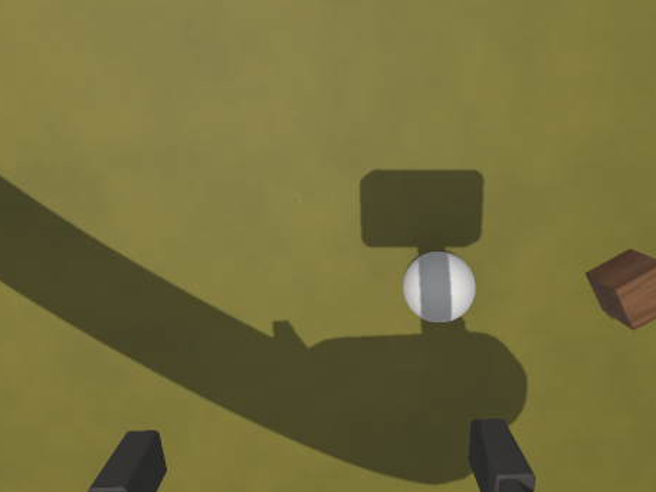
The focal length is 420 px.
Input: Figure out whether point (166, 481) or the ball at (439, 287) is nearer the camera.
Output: the ball at (439, 287)
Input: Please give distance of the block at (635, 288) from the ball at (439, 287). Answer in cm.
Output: 11.1 cm
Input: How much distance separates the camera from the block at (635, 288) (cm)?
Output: 22.8 cm
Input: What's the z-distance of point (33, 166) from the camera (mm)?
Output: 240 mm
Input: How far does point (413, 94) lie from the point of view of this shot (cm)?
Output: 23.0 cm
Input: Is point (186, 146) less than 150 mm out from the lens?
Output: no
